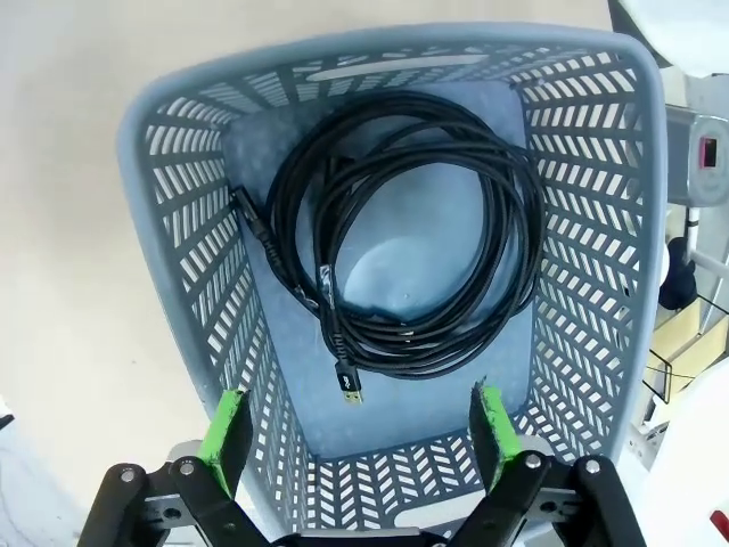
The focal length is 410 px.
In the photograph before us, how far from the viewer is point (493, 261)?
275 millimetres

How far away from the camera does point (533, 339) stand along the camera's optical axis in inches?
12.50

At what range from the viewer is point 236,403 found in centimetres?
12.4

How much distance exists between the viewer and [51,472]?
12.41 inches

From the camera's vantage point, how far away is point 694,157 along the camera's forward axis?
78.8 cm

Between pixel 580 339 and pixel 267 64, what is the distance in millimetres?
244

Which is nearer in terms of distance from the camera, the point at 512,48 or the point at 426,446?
the point at 512,48

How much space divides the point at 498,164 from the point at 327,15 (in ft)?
0.473

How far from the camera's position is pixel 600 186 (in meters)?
0.194

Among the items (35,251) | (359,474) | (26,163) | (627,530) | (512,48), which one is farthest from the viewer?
(359,474)

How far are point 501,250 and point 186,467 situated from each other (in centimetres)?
24.0

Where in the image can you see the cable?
[399, 244]

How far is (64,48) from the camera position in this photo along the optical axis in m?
0.193

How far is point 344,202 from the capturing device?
24.9 cm

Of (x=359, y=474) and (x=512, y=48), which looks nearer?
(x=512, y=48)

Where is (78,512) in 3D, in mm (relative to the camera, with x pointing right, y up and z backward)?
(-333, -266, -340)

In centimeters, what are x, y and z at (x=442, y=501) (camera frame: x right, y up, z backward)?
(6.0, -16.9, -28.3)

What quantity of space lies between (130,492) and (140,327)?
22.8cm
